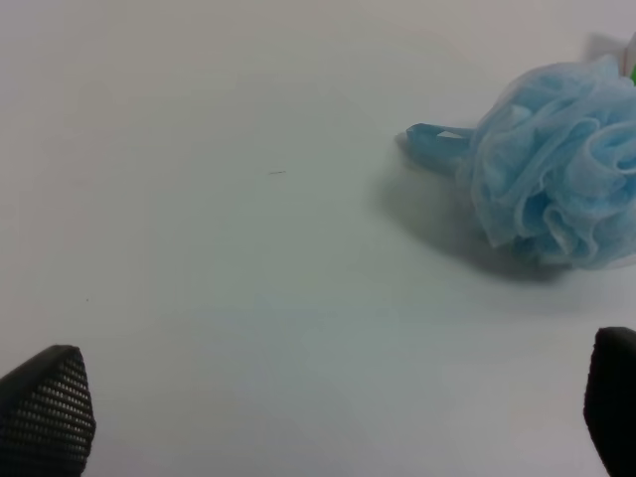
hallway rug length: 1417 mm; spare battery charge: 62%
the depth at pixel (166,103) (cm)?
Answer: 48.6
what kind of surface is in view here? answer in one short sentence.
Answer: it's a plain, smooth whitish surface with a couple of small dark marks.
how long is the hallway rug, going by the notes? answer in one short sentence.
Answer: the hallway rug is 1417 mm long.
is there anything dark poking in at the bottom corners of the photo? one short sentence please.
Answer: yes, there's a dark gripper finger in each bottom corner.
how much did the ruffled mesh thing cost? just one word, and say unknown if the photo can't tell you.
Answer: unknown
